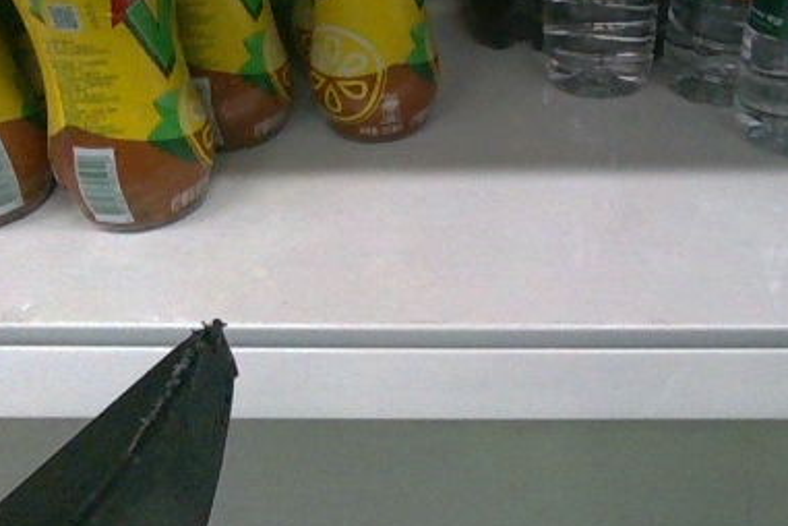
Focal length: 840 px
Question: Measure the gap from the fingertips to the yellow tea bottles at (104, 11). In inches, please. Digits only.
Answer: 10.7

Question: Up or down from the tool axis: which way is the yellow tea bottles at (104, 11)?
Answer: down

